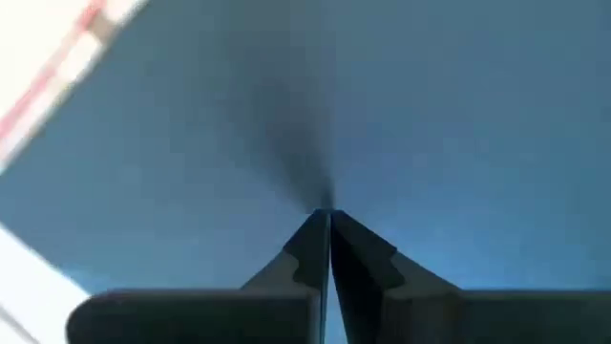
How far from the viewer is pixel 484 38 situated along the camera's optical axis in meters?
0.09

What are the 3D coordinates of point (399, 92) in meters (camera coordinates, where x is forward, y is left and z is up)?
(0.099, -0.030, 0.026)

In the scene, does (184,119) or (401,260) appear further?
(184,119)

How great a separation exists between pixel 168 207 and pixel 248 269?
0.123 ft

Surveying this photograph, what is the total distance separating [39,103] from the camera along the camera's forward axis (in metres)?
0.10

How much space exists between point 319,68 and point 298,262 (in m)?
0.06

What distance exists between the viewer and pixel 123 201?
0.11 metres

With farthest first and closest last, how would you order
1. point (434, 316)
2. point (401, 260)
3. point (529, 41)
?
1. point (529, 41)
2. point (401, 260)
3. point (434, 316)

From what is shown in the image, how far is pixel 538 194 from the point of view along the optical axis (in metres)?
0.11

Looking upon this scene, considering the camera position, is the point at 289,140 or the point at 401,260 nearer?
the point at 401,260

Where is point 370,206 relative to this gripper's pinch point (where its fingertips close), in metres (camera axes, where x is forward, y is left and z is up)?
(0.000, -0.013, 0.007)

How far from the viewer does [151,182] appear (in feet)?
0.35

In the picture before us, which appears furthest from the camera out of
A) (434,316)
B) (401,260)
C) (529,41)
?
(529,41)

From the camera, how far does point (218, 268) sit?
117 mm

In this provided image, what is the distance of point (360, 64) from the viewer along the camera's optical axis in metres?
0.10

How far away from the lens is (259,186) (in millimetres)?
108

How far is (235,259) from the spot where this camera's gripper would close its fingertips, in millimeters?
40

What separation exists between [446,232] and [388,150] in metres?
0.04

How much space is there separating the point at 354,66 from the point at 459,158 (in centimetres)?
4.7

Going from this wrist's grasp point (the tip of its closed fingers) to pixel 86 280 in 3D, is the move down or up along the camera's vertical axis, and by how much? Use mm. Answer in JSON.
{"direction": "down", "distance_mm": 23}

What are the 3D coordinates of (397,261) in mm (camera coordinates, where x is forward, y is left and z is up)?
(67, -20, -19)

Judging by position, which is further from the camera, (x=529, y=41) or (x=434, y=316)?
(x=529, y=41)

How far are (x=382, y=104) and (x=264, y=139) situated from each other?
40mm

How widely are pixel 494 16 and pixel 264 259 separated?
0.11 m

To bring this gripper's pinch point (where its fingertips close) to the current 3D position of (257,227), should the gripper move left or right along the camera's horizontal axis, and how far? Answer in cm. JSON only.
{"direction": "left", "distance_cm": 2.8}

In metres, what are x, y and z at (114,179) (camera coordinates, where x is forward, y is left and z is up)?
(0.108, 0.067, -0.002)

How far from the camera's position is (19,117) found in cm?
10.1
